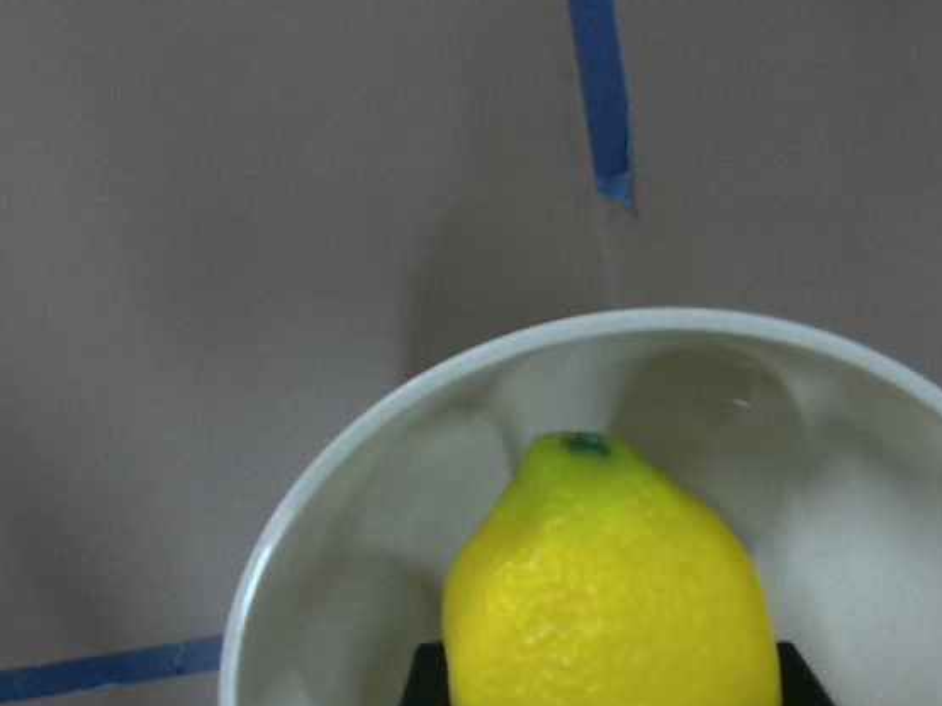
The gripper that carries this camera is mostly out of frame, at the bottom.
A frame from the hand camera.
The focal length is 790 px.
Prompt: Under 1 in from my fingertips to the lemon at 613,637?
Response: no

